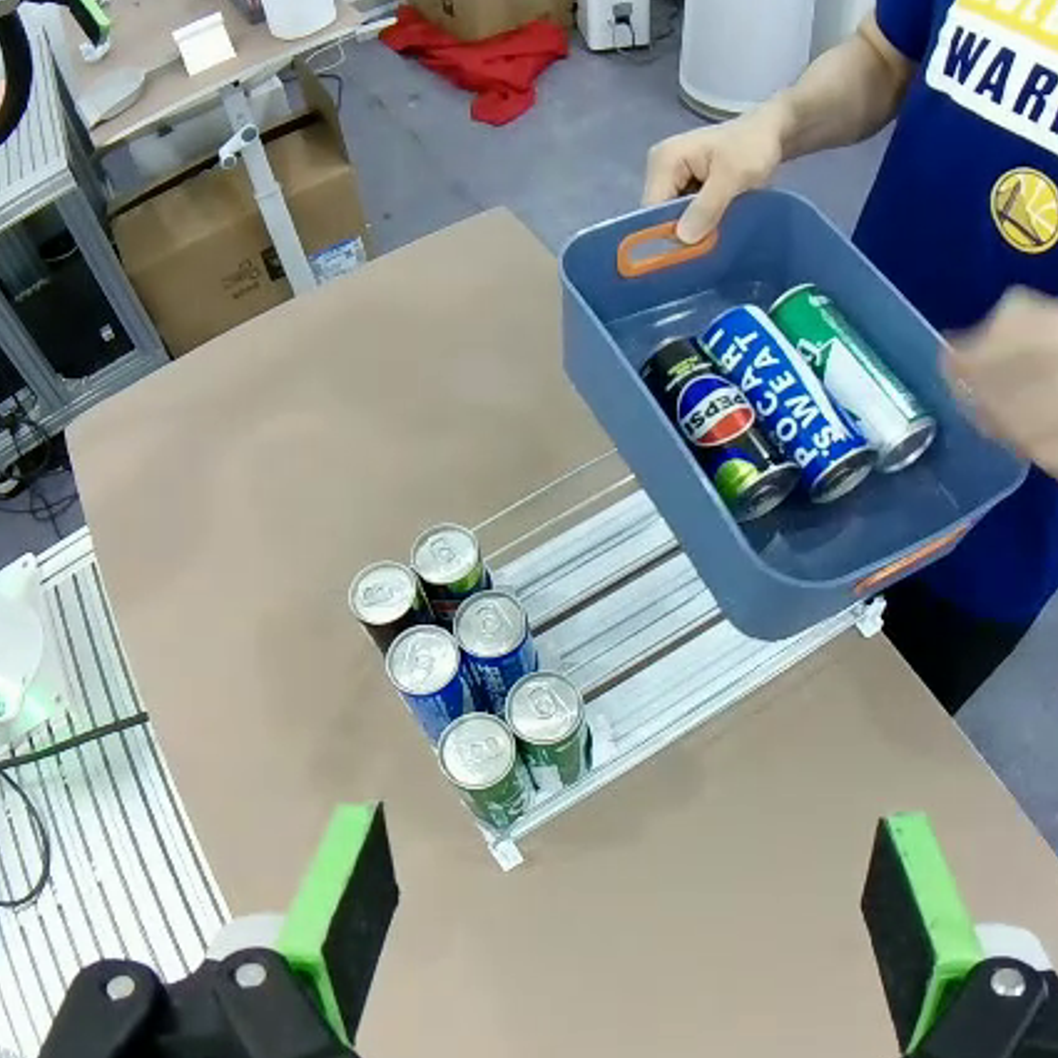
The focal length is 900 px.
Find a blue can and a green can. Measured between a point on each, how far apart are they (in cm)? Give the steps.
Blue can: pixel (820, 439), depth ≈ 51.6 cm
Green can: pixel (481, 767), depth ≈ 57.0 cm
Gap across the image ≈ 29.2 cm
Depth gap = 57.0 - 51.6 = 5.4 cm
Total distance = √(gap across the image² + depth gap²) = √(29.2² + 5.4²) = 29.7 cm
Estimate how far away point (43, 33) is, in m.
1.731
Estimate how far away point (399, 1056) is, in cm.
60.3
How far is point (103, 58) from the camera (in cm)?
152.5
